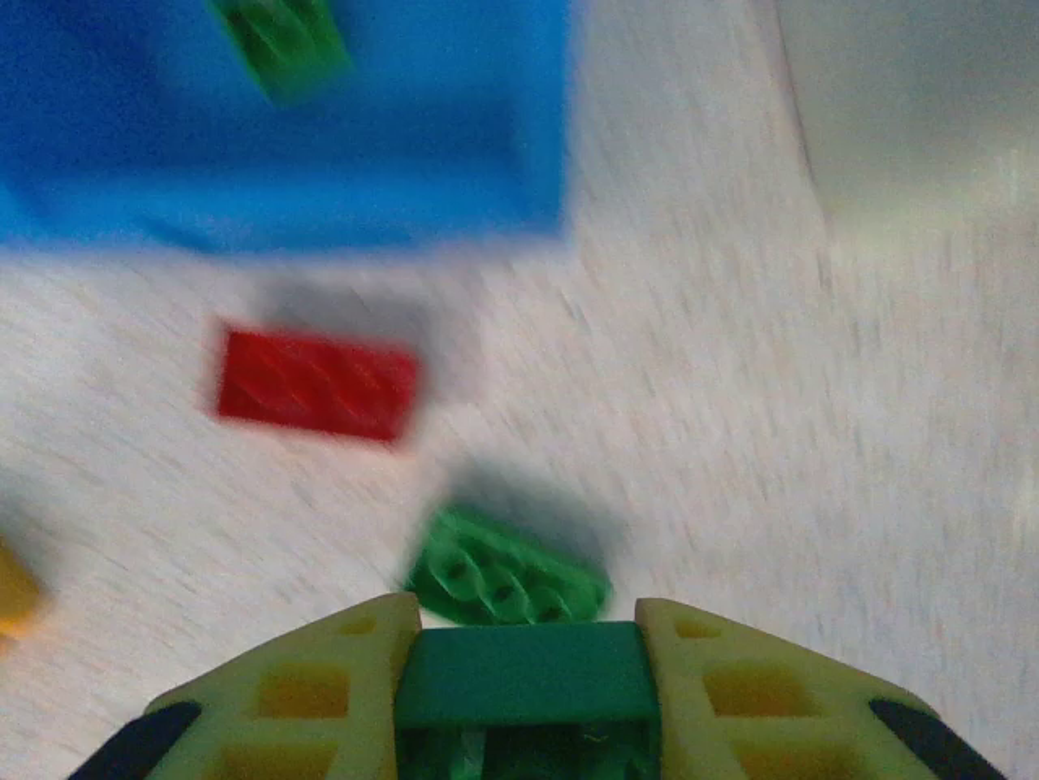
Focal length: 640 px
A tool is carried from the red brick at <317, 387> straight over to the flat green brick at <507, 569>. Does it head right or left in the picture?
right

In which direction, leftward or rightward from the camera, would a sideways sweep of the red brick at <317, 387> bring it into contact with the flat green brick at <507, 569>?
rightward

